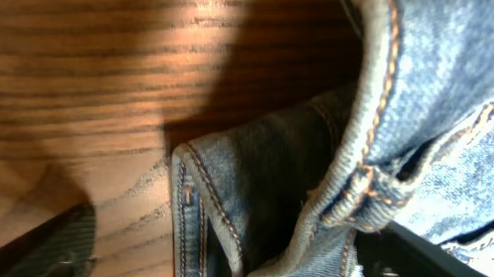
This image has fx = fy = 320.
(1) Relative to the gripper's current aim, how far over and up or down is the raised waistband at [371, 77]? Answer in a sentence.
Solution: Translate 0.03 m right and 0.05 m up.
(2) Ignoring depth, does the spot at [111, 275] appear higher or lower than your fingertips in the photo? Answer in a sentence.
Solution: The spot at [111, 275] is lower in the photo.
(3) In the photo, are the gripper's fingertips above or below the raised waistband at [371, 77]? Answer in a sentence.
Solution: In the photo, the gripper's fingertips are below the raised waistband at [371, 77].
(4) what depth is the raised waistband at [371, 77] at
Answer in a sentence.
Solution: Its depth is about 0.06 m.
